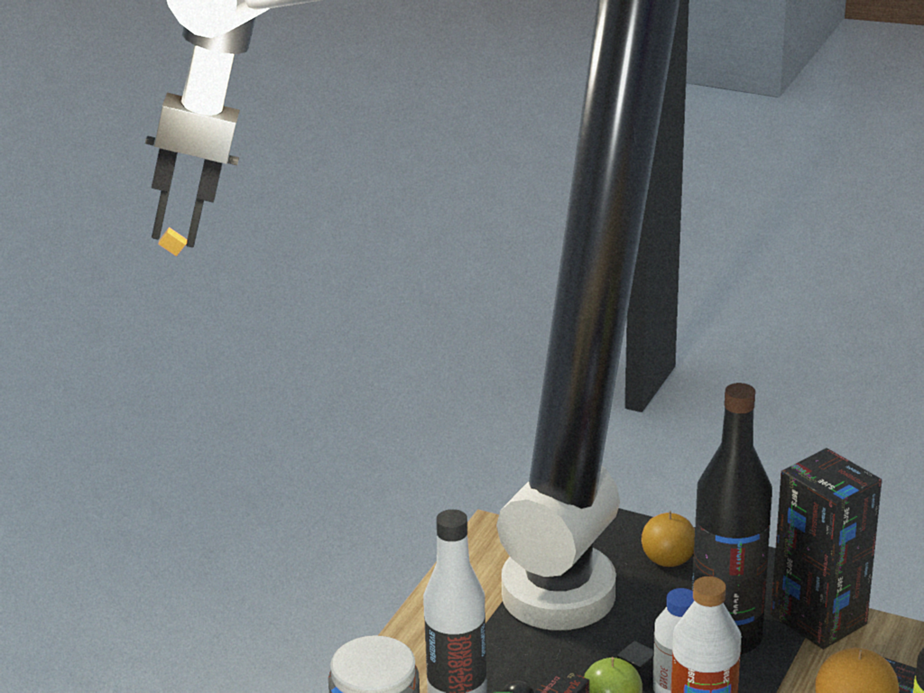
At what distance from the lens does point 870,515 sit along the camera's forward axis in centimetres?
202.0

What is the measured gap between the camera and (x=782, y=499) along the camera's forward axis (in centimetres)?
203.7

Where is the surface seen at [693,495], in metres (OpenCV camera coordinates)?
(0.394, 0.254, 3.366)

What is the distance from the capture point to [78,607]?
313.8cm

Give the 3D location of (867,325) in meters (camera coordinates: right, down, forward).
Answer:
(0.789, -0.041, 3.853)

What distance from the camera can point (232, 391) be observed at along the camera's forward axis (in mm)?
3694

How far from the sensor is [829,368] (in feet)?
12.19

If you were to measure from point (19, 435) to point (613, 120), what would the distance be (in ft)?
6.72

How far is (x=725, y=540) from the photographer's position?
6.527ft

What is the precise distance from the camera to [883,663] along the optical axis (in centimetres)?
194.2

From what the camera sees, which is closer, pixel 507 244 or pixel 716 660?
pixel 716 660

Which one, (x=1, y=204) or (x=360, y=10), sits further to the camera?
(x=360, y=10)

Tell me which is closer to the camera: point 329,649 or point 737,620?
point 737,620

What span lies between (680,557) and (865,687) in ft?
1.01

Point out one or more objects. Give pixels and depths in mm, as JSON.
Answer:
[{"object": "bottle", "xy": [706, 643], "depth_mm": 1854}, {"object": "box", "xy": [825, 547], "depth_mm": 2008}]

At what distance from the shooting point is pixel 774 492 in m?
3.37

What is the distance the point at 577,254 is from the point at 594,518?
12.78 inches

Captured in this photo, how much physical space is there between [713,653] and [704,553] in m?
0.18
